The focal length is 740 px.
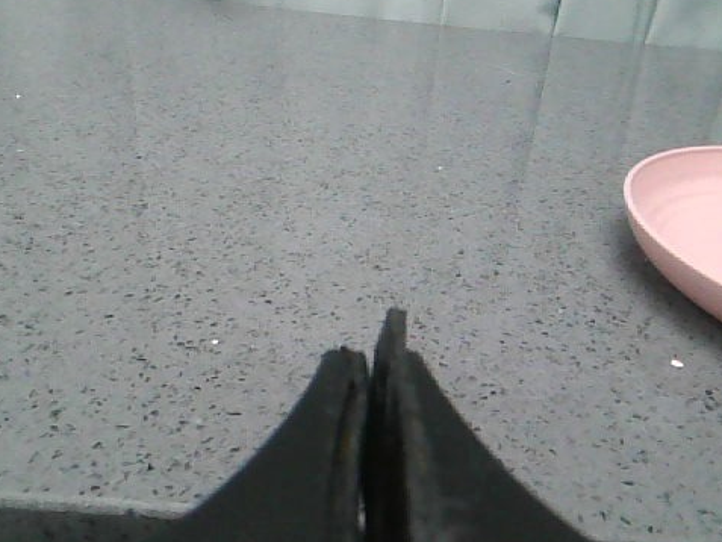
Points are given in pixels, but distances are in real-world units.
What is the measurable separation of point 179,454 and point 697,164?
0.297m

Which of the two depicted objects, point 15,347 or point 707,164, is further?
point 707,164

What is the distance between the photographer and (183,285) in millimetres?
278

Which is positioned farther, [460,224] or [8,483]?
[460,224]

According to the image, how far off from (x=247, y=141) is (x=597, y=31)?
18.62 inches

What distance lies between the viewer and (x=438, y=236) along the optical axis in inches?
12.95

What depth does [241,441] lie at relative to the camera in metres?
0.210

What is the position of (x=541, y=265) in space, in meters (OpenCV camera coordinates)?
(0.076, -0.002, 0.313)

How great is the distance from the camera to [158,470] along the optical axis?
0.653 ft

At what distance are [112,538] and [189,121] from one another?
0.290 metres

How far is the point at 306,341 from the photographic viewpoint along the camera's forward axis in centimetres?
25.3

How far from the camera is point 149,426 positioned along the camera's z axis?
0.697ft

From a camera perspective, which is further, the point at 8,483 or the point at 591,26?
the point at 591,26

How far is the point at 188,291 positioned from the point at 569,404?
139 mm

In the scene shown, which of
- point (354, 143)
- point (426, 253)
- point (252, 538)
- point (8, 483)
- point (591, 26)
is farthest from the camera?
point (591, 26)

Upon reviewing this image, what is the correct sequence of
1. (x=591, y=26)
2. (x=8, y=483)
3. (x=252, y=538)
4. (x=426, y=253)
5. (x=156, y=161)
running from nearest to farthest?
(x=252, y=538), (x=8, y=483), (x=426, y=253), (x=156, y=161), (x=591, y=26)

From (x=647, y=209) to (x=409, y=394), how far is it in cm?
27.3

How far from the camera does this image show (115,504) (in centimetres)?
18.8

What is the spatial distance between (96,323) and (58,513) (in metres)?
0.080

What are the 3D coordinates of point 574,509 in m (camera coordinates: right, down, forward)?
(0.056, 0.062, 0.198)

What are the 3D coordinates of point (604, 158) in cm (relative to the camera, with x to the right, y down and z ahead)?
(14.5, -6.7, 43.7)

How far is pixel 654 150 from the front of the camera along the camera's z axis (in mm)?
456

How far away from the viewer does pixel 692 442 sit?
224 millimetres
